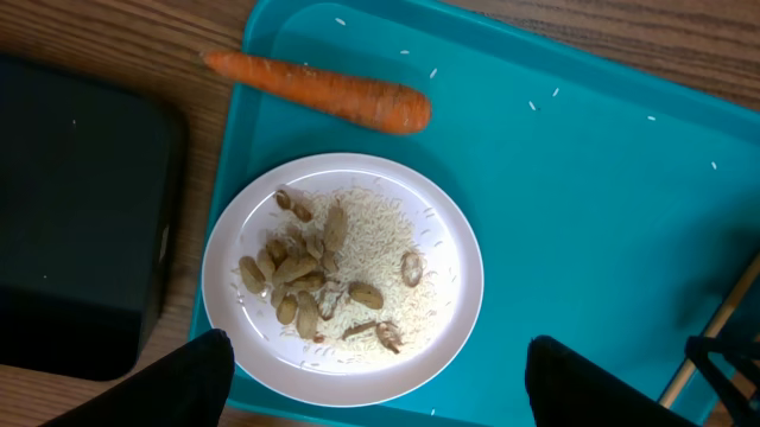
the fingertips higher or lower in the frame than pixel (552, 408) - higher
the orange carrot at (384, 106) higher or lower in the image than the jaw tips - higher
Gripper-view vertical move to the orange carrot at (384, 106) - up
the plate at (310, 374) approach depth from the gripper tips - 13.5 centimetres
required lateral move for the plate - left
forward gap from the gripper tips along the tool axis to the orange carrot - 15.2 centimetres
